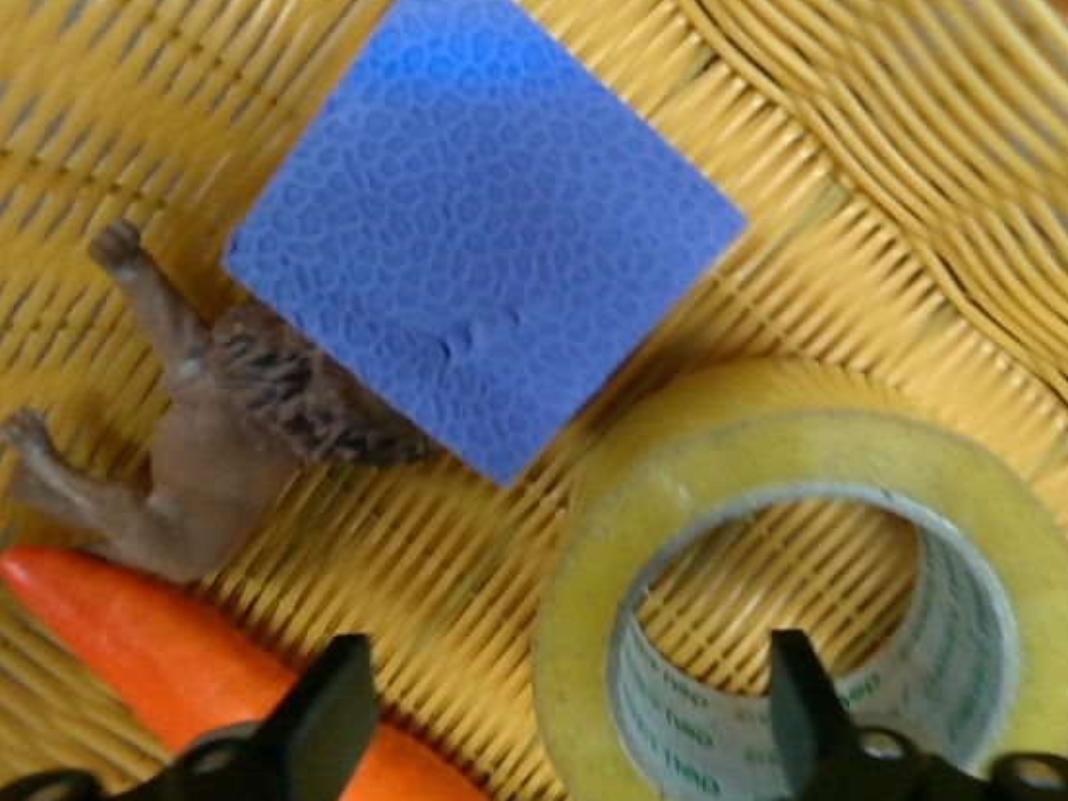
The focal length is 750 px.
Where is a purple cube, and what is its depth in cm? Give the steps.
Position in the image: (484, 238)
Opposite edges: (328, 98), (620, 361)
Size in pixels = √((620 - 328)² + (361 - 98)²) = 393 px
True size ≈ 5.8 cm
Distance from the camera = focal length · true size / size in pixels = 750 · 5.8 / 393 = 11.1 cm
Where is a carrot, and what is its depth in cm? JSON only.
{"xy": [194, 682], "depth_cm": 17.5}
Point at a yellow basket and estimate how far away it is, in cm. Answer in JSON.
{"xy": [968, 105], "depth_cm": 13.3}
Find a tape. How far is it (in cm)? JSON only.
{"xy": [811, 585], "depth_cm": 19.3}
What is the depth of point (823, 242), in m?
0.172
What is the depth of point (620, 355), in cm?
11.5
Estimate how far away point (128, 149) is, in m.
0.151
